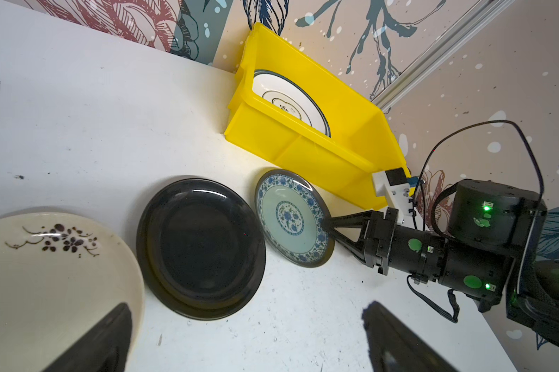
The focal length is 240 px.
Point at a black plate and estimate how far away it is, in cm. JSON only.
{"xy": [202, 248], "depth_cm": 27.3}
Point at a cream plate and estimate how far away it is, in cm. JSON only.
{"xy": [13, 290], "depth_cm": 18.2}
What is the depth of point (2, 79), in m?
0.258
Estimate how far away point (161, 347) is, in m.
0.211
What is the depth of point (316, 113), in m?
0.505
